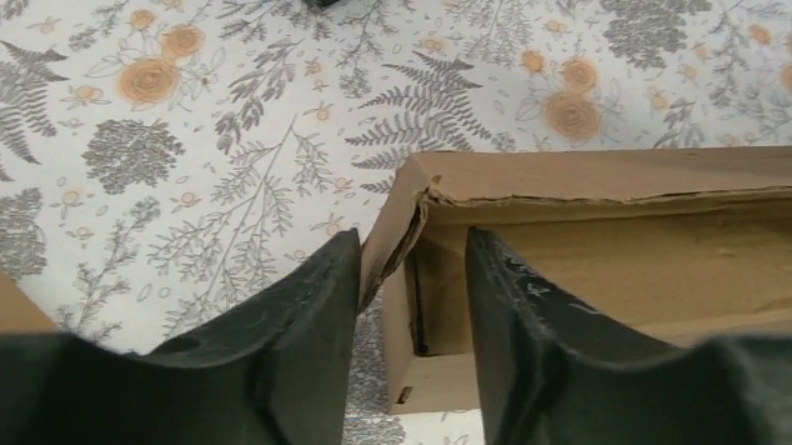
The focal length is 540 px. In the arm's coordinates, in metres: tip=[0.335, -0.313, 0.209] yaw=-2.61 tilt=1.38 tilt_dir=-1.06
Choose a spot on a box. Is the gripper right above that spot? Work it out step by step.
Box: at (688, 244)
Going straight down, the gripper lands at: (413, 242)
Gap right in the image ≈ 0.091 m
Gap up in the image ≈ 0.008 m
Image right, in the arm's axes = (cos(yaw), sin(yaw)) = (cos(-2.61), sin(-2.61)) = (-0.862, -0.507)
Image up, in the arm's axes = (-sin(yaw), cos(yaw)) = (0.507, -0.862)
Move = gap right × image right + gap up × image up = 0.091 × (-0.862, -0.507) + 0.008 × (0.507, -0.862) = (-0.074, -0.053) m
Goal = tip + move = (0.335, -0.313) + (-0.074, -0.053) = (0.261, -0.366) m
Length of the move = √((-0.074)² + (-0.053)²) = 0.091 m
Lined up (within 0.02 m)? 0.091 ≥ 0.02, so no
